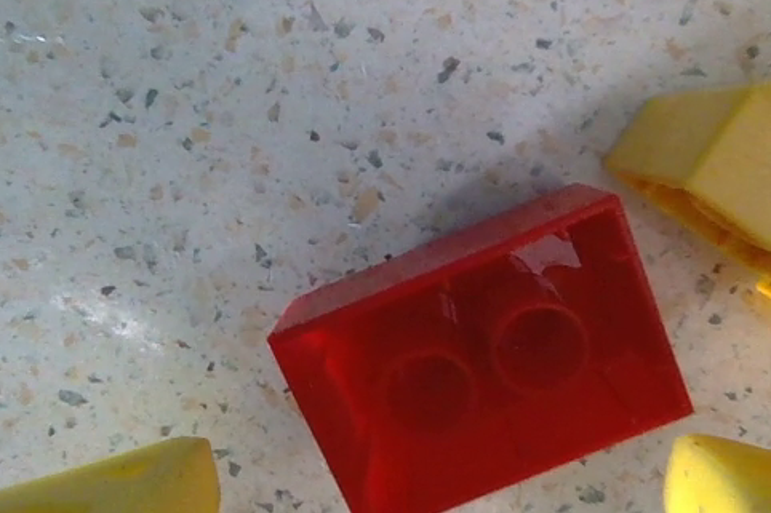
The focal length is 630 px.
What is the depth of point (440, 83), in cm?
9.7
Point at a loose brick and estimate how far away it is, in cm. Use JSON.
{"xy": [477, 360], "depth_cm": 9.1}
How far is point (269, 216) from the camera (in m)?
0.100
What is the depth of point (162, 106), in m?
0.096
